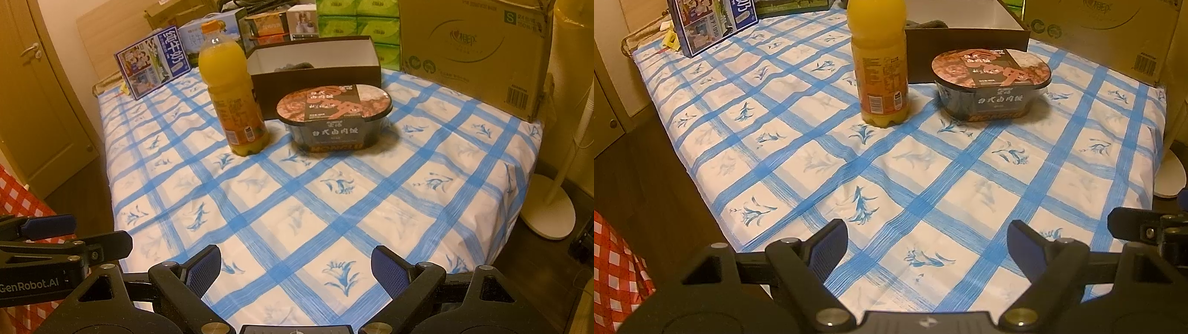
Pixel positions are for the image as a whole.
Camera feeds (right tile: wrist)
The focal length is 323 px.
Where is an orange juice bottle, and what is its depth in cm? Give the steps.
Location: (877, 45)
Edge pixels: (851, 43), (906, 41)
Apparent span = sqrt((906 - 851)^2 + (43 - 41)^2) = 55 px
Physical span: about 8.3 cm
Distance = focal length * physical span / apparent span = 323 * 8.3 / 55 = 48.7 cm
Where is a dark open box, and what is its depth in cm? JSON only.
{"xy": [970, 34], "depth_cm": 57.1}
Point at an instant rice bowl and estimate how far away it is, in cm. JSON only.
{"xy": [992, 82], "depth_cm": 48.8}
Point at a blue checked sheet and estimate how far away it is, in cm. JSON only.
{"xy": [893, 175], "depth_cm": 45.8}
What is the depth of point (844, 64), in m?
0.696
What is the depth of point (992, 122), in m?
0.551
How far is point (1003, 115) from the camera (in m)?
0.550
